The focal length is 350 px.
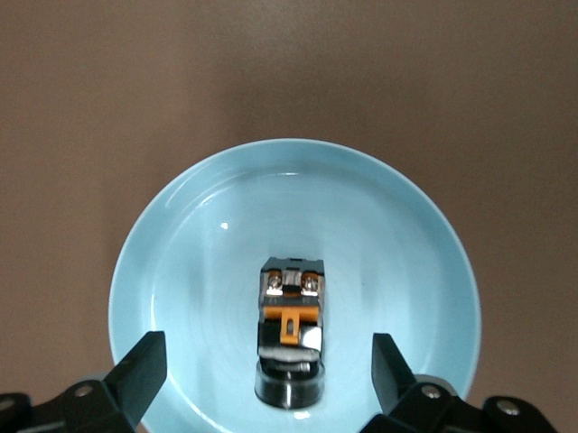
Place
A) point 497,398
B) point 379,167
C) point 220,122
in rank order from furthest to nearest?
point 220,122, point 379,167, point 497,398

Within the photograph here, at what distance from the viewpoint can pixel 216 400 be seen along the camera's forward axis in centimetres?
19.3

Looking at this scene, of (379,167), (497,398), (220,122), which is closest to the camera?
(497,398)

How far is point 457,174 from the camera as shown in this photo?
0.607 ft

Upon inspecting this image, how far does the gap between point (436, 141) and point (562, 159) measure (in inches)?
2.57

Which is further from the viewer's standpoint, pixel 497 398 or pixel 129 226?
pixel 129 226

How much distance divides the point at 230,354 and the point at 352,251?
8.8 cm

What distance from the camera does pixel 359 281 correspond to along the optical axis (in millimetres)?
187

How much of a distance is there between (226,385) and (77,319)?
0.10m

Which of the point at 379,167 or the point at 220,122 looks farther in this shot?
the point at 220,122

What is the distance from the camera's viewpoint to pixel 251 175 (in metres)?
0.18

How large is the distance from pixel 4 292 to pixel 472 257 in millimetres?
266

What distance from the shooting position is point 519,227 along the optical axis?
184 millimetres

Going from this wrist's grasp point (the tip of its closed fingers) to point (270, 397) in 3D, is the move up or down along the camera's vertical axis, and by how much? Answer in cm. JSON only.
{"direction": "down", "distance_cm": 2.0}

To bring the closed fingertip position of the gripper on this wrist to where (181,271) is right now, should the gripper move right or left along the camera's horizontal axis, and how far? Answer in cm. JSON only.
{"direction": "left", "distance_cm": 5.0}

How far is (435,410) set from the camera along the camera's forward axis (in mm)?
96

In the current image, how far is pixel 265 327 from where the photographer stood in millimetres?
161

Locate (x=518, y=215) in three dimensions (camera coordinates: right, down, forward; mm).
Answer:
(120, -3, 184)

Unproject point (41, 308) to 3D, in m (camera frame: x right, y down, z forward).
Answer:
(-0.146, 0.051, 0.202)

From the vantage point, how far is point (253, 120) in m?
0.19

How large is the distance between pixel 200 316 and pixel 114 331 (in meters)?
0.04

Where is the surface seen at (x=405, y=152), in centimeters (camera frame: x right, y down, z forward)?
(6.1, -3.6, 18.6)

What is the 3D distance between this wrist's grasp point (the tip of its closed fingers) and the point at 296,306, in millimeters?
27

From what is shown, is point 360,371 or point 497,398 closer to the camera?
point 497,398

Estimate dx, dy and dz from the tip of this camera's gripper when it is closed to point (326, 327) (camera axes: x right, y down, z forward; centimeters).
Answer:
(2.9, -0.5, 2.5)

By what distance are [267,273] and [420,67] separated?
13.3 centimetres

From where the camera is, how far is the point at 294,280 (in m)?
0.16
